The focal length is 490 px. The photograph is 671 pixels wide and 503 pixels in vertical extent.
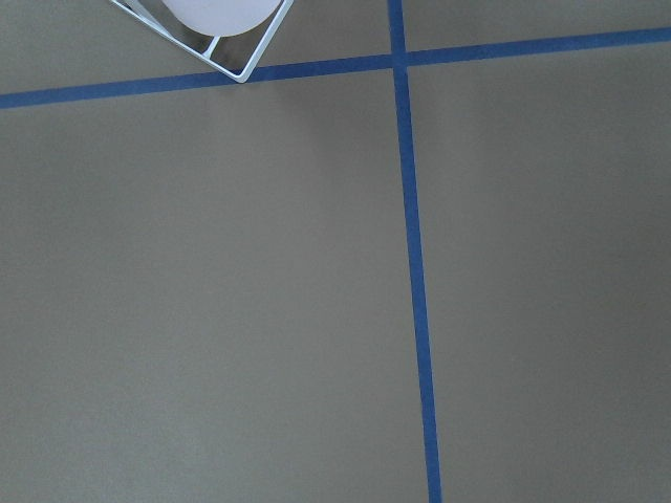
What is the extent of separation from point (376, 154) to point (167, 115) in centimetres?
15.3

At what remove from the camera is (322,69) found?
345 millimetres

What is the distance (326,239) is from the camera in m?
0.357

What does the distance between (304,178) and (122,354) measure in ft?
0.625

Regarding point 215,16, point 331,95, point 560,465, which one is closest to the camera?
point 215,16

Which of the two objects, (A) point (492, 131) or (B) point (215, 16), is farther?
(A) point (492, 131)

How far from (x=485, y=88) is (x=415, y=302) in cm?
16.1

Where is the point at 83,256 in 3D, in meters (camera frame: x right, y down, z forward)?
(-0.186, 0.001, 0.360)

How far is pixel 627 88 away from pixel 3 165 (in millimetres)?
451

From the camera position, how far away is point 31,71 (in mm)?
347

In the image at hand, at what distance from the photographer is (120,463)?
375mm

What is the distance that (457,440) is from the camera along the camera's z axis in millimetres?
371

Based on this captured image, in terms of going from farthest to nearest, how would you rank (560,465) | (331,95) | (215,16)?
(560,465) → (331,95) → (215,16)

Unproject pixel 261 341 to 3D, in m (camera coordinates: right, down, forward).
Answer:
(-0.056, 0.065, 0.365)

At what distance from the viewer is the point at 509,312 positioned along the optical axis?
0.361m

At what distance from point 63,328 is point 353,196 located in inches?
9.39

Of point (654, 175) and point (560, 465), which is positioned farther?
point (560, 465)

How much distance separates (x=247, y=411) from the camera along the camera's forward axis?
14.57 inches

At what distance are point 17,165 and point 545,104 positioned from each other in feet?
1.256

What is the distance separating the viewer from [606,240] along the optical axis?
354 millimetres

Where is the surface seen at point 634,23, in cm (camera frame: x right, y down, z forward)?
(20.9, -16.2, 33.9)

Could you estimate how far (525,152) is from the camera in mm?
349

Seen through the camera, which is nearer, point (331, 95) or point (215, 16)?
point (215, 16)
